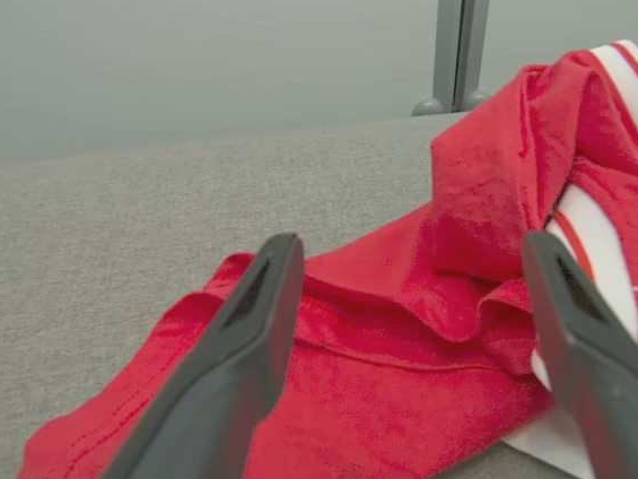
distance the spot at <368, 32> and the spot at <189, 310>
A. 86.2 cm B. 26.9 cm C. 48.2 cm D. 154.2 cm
C.
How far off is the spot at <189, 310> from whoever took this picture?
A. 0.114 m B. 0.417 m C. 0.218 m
C.
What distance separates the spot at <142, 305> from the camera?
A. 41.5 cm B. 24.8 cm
B.
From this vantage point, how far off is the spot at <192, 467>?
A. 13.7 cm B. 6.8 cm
B.
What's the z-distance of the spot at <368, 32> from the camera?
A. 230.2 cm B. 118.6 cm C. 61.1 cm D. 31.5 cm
C.
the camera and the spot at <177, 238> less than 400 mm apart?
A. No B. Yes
B.
